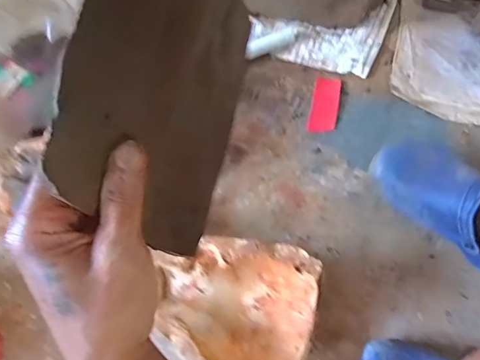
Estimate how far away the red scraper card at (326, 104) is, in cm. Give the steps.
Opposite edges: (330, 77), (320, 133)
Actual size ~ 9.7 cm
Apparent size = sqrt((330 - 320)**2 + (133 - 77)**2) = 57 px
Focal length ~ 400 px
Depth = focal length * actual size / apparent size = 400 * 9.7 / 57 = 68.1 cm
